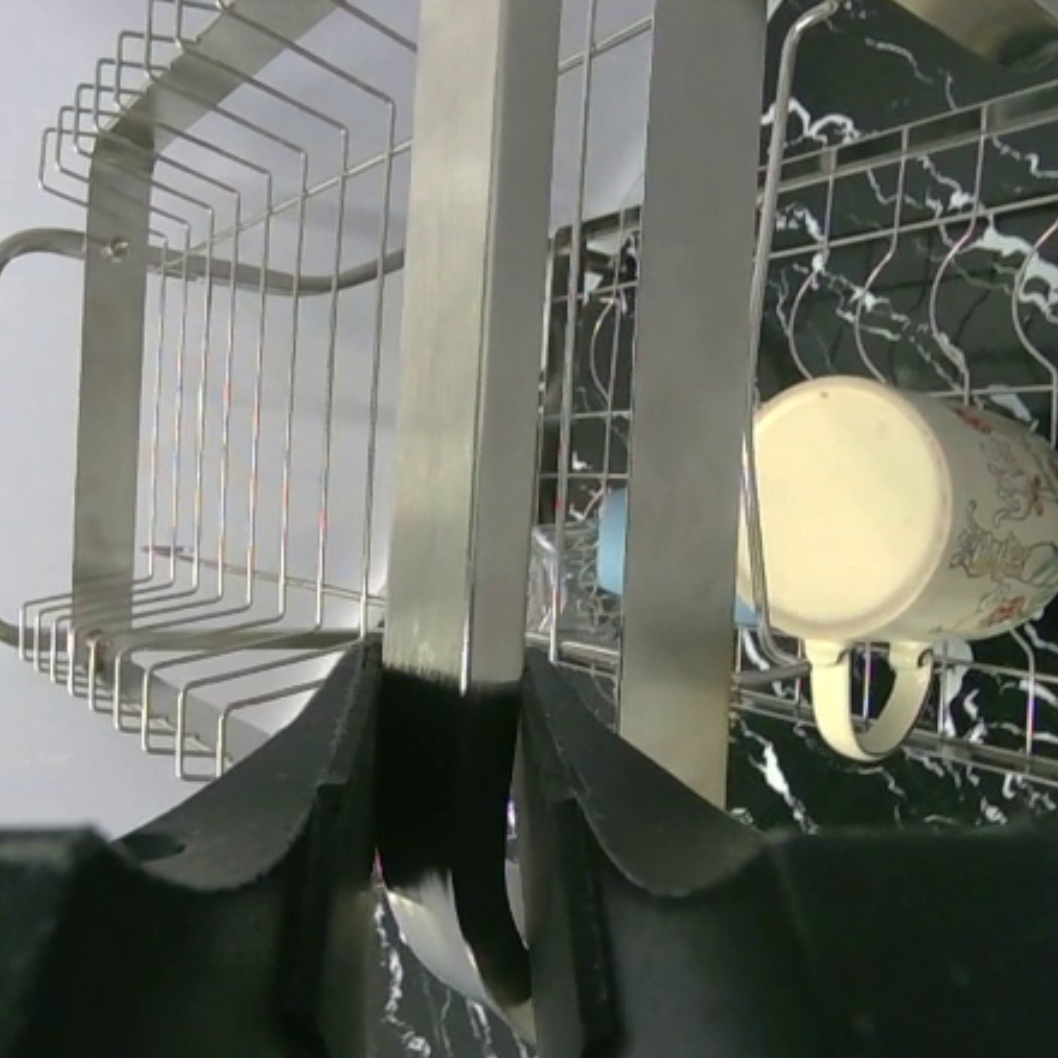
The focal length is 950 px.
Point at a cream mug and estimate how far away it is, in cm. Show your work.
Pixel: (919, 515)
Edge pixels: (777, 626), (997, 417)
Apparent size = √((997 - 777)² + (626 - 417)²) = 303 px
Real size ≈ 11.4 cm
Distance from the camera = focal length · real size / apparent size = 950 · 11.4 / 303 = 35.7 cm
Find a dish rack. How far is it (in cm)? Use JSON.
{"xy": [963, 256], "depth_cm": 47.9}
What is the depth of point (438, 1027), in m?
0.81
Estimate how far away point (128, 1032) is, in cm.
4.5
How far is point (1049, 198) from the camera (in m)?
0.45
